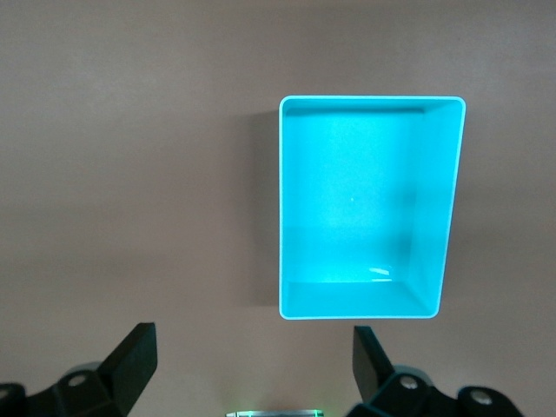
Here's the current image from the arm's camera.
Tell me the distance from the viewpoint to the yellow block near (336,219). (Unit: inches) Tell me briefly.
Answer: The camera can't see the yellow block from here.
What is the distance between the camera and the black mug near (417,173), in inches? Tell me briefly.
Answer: I can't spot any black mug.
